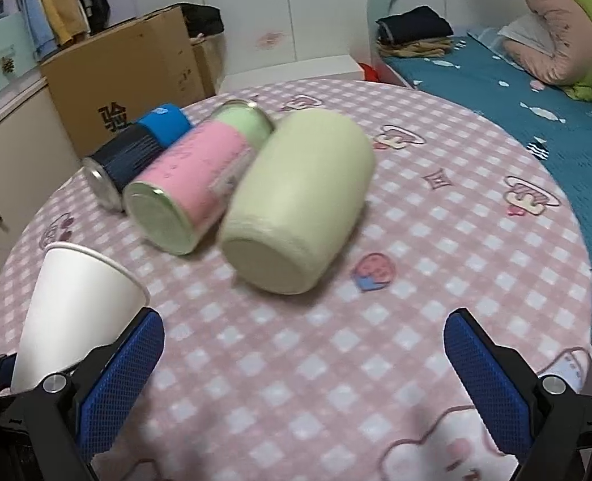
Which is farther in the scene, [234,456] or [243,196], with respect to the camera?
[243,196]

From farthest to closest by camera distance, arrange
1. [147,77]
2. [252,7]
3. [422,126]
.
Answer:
[252,7], [147,77], [422,126]

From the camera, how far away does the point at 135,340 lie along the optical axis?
96mm

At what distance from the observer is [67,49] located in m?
0.853

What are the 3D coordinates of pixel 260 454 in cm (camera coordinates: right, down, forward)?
(-1.8, 10.5, 14.8)

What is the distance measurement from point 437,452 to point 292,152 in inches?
7.06

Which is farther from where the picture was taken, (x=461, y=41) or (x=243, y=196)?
(x=461, y=41)

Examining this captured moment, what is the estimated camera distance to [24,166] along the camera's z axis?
2.587ft

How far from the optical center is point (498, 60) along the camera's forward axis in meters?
1.199

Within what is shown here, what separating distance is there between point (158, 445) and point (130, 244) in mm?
176

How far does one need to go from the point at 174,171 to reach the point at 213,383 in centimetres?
13.8

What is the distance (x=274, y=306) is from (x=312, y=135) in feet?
0.350

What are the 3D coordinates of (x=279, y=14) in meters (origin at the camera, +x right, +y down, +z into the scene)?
(-0.083, -1.047, 1.382)

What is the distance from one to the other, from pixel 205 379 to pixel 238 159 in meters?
0.161

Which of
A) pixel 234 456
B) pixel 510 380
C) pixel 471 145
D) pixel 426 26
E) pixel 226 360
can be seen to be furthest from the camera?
pixel 426 26

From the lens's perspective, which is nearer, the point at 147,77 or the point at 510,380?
the point at 510,380

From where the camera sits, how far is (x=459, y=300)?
0.190 m

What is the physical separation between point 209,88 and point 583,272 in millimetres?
1426

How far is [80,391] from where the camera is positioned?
0.069 meters

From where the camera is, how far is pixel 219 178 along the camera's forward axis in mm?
244

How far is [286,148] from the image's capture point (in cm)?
20.3

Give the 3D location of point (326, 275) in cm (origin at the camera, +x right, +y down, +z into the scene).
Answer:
(1.9, 2.2, 22.3)

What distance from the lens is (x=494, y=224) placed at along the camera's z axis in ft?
0.737
